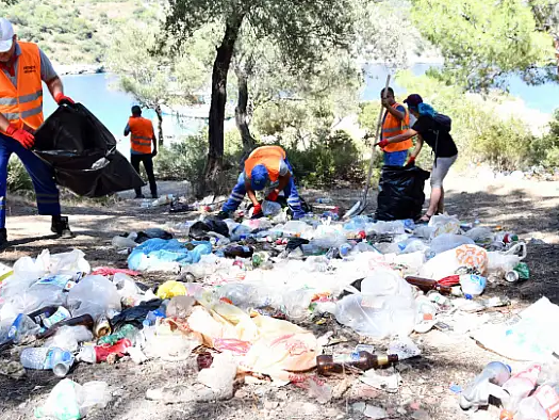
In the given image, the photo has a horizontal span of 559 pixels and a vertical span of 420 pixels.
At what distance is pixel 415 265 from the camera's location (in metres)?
4.40

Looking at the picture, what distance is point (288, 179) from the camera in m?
6.72

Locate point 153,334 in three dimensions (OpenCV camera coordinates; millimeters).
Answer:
(-601, 593, 2987)

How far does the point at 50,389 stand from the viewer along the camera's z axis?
2.60 metres

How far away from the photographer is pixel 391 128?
275 inches

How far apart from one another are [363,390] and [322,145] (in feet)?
32.3

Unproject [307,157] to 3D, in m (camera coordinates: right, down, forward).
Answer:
(0.48, -0.92, 10.98)

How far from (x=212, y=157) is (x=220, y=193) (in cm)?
63

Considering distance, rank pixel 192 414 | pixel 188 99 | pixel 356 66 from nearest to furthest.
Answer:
pixel 192 414, pixel 356 66, pixel 188 99

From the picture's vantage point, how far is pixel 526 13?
443 inches

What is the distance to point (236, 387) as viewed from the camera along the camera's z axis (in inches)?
103

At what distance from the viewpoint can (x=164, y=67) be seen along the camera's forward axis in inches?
987

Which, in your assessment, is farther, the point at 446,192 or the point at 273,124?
the point at 273,124

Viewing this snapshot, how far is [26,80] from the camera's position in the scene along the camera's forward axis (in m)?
4.71

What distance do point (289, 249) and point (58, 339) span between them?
95.1 inches

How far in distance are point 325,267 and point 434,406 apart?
6.80 feet

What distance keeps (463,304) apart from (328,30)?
690 centimetres

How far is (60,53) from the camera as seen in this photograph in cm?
5798

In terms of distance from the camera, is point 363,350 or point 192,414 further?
point 363,350

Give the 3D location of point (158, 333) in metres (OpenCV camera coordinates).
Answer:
(-0.58, 0.59, 2.97)

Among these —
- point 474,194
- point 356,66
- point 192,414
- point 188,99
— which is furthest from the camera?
point 188,99

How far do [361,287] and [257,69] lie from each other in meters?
13.7
